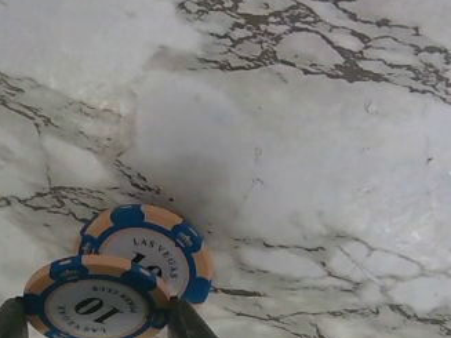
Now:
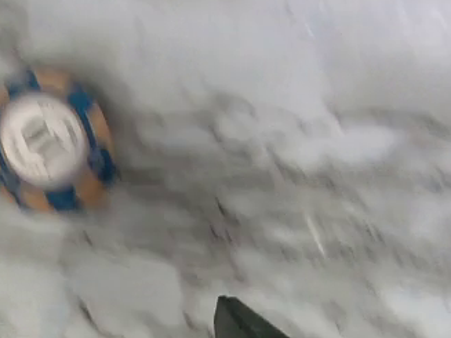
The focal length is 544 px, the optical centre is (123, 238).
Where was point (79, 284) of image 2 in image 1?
out of view
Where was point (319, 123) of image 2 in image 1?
[443, 271]
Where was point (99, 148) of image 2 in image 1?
[201, 275]
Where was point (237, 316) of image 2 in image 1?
on the gripper
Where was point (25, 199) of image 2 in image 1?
hidden
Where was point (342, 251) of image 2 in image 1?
out of view
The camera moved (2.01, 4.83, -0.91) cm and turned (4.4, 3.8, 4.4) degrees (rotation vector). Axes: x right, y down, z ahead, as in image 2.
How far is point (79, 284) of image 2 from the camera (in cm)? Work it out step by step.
Match in image 1: out of view, so can't triangulate
Depth ≈ 19.9 cm
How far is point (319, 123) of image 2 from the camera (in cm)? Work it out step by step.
Match in image 1: (443, 271)
Lens distortion: small
Without the rotation = (443, 271) rotated by (-4.4, -3.8, -4.4) degrees = (401, 289)
Disparity in y = 289 − 123 = 166 px
Pixels from centre = 289 − 238 = 51 px
Depth = (focal length × move down − pixels from centre × move ahead) ÷ disparity = (544 × 4.83 − 51 × (-0.91)) ÷ 166 = (2627.52 − (-46.41)) ÷ 166 = 2673.93 ÷ 166 = 16.1 cm
